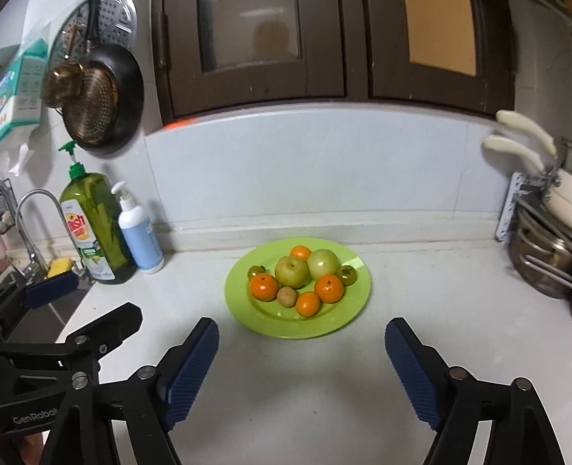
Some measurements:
d_depth(the point at <309, 380>, the point at <353, 426>)	5.6 cm
